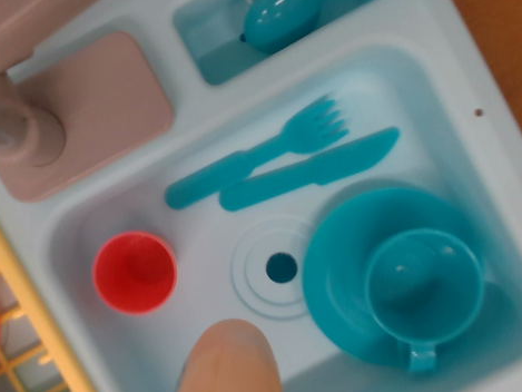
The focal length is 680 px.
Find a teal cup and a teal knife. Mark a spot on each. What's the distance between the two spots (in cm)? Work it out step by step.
Teal cup: pixel (423, 274), depth ≈ 37.5 cm
Teal knife: pixel (338, 163), depth ≈ 37.7 cm
Offset in the image plane ≈ 7.7 cm
Depth offset = 37.7 − 37.5 = 0.2 cm
Total distance = √(offset in the image plane² + depth offset²) = √(7.7² + 0.2²) = 7.7 cm
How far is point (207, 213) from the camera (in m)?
0.38
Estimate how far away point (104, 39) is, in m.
0.30
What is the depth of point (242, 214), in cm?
38.2
